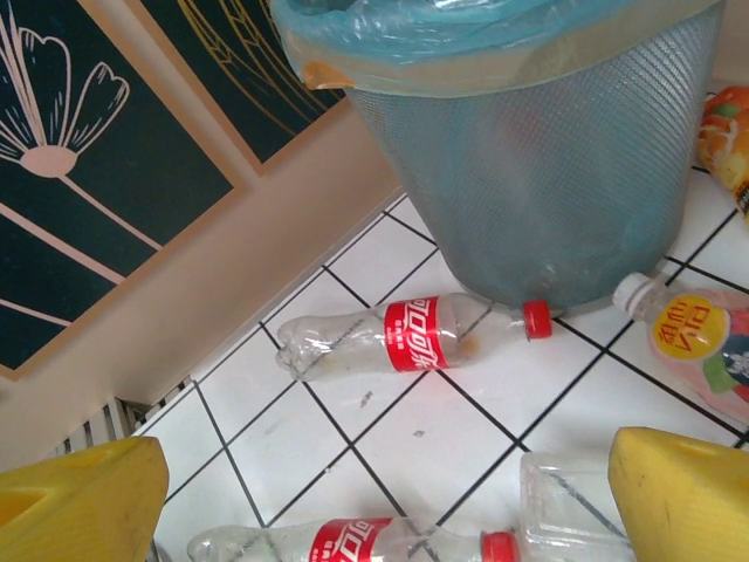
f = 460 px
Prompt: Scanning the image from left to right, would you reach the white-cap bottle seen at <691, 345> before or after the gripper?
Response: After.

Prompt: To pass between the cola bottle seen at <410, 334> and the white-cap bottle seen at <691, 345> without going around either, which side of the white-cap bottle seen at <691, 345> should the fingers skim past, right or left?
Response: Left.

